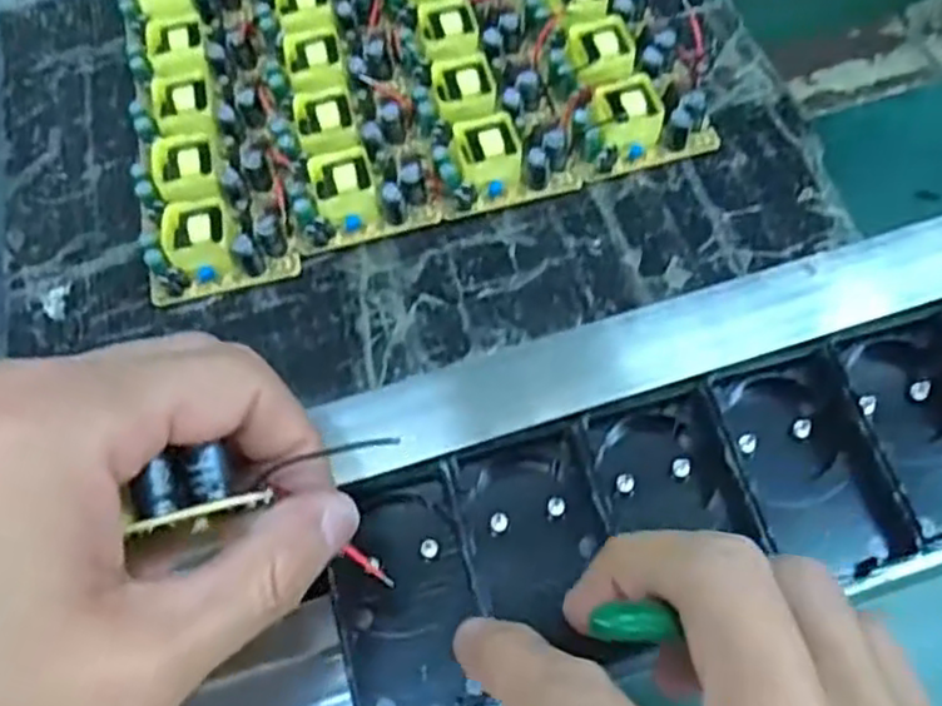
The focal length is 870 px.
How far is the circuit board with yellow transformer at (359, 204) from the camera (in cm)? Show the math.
Edges: (296, 243), (440, 208)
Physical span ~ 6.5 cm
Apparent span = sqrt((440 - 296)**2 + (243 - 208)**2) = 148 px
Distance = focal length * physical span / apparent span = 870 * 6.5 / 148 = 38.2 cm
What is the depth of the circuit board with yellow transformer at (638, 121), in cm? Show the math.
Edges: (574, 169), (716, 133)
Physical span ~ 6.5 cm
Apparent span = sqrt((716 - 574)**2 + (169 - 133)**2) = 146 px
Distance = focal length * physical span / apparent span = 870 * 6.5 / 146 = 38.7 cm
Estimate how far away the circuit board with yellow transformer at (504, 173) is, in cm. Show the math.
Edges: (442, 215), (582, 180)
Physical span ~ 6.3 cm
Apparent span = sqrt((582 - 442)**2 + (215 - 180)**2) = 144 px
Distance = focal length * physical span / apparent span = 870 * 6.3 / 144 = 38.1 cm
